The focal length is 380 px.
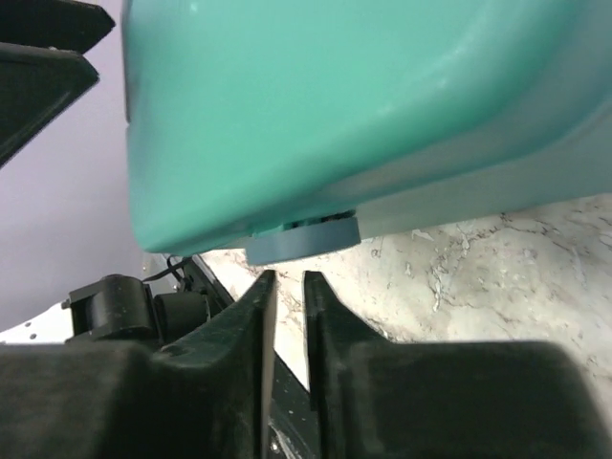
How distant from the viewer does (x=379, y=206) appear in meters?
0.12

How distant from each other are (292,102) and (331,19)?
0.02m

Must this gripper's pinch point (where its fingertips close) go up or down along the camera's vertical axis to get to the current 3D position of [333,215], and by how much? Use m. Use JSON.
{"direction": "up", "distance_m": 0.023}

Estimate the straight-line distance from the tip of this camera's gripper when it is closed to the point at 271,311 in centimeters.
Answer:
3.4

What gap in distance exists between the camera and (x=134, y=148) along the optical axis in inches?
7.41

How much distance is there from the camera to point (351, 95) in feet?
0.24

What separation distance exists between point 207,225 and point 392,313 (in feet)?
0.55

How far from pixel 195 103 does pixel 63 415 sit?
11.6cm

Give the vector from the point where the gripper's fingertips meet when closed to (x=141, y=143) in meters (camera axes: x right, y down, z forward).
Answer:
(-0.073, -0.060, 0.030)

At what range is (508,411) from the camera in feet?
0.10

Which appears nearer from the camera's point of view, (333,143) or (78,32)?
(333,143)

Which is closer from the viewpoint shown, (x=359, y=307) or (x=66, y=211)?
(x=359, y=307)

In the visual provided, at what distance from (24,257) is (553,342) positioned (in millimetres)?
700

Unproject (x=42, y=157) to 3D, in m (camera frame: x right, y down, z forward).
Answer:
(-0.388, -0.108, 0.544)

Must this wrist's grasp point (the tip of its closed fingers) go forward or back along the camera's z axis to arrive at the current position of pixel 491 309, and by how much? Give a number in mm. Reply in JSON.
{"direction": "forward", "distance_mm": 54}

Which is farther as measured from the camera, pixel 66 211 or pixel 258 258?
pixel 66 211

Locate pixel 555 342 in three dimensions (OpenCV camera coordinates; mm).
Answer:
(118, 53, 178)

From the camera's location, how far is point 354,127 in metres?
0.07

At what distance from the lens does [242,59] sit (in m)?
0.10

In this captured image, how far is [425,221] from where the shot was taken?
19.6 centimetres

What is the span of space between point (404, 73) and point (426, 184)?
30 millimetres

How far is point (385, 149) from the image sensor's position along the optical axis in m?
0.07

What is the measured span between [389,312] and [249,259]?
15.0cm

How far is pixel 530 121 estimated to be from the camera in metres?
0.06

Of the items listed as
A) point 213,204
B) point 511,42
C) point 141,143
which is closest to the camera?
point 511,42

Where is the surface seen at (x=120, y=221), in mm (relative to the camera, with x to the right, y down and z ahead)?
(-327, -17, 652)

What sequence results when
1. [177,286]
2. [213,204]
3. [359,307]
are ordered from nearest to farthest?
[213,204]
[359,307]
[177,286]
